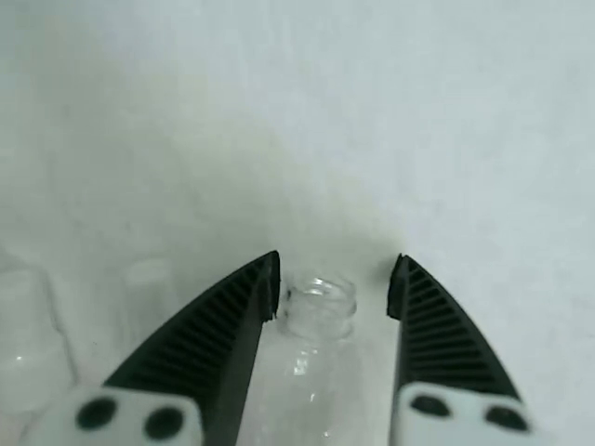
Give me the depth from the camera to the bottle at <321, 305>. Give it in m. Close to 0.149 m.
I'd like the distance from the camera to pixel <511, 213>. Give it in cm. Its depth is about 13.8 cm.
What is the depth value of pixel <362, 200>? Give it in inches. Around 5.5 in.
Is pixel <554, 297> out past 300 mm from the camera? no
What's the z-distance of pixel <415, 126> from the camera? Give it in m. Maybe 0.133 m.
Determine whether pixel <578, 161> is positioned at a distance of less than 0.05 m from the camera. no
